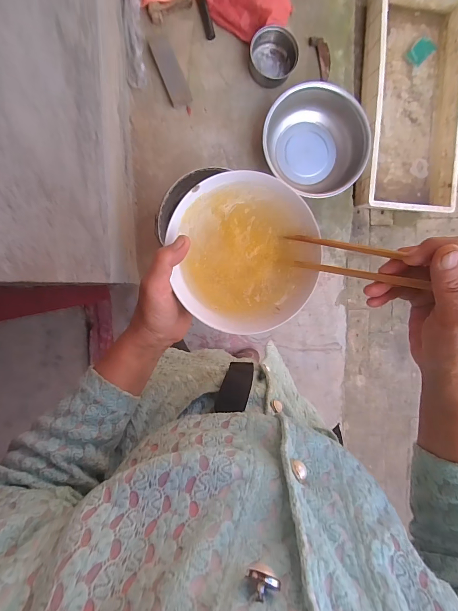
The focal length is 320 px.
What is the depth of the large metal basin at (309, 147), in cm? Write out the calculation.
Opposite edges: (316, 80), (316, 198)
Actual size ~ 43.0 cm
Size in pixels = 198 - 80 = 118 px
Distance = focal length * actual size / size in pixels = 320 * 43.0 / 118 = 116.6 cm
